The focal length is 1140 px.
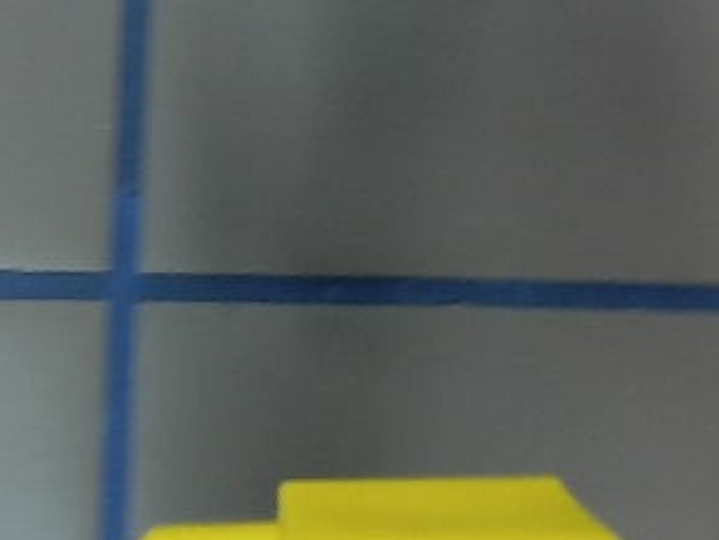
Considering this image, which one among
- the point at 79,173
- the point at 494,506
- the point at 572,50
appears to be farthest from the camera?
the point at 572,50

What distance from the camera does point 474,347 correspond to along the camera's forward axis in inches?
16.38

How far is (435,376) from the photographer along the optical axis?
41.4 cm

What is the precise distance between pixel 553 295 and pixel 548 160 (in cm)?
4.9

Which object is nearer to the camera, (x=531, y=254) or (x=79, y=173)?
(x=79, y=173)

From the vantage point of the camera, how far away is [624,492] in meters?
0.428

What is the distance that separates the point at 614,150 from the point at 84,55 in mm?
192

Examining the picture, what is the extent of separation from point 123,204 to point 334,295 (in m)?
0.081

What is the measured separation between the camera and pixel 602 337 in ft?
1.392

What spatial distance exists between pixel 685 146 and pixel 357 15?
0.129 m

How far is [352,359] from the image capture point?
0.408 metres

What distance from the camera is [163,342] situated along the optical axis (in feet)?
1.301

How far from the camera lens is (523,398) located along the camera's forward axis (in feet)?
1.379

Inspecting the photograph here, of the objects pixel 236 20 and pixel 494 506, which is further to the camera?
pixel 236 20

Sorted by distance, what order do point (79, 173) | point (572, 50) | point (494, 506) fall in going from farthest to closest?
1. point (572, 50)
2. point (79, 173)
3. point (494, 506)

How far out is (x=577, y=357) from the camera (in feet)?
1.388

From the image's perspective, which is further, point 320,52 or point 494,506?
point 320,52

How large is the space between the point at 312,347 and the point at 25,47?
0.143 m

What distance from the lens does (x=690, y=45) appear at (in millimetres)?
426

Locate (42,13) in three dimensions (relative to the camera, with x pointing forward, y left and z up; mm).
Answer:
(384, 108, 87)

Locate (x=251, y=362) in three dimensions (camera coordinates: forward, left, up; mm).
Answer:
(402, 38, -33)

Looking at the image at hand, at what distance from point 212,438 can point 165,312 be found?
48 mm

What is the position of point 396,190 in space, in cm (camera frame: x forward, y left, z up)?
(40.9, -1.3, 2.8)
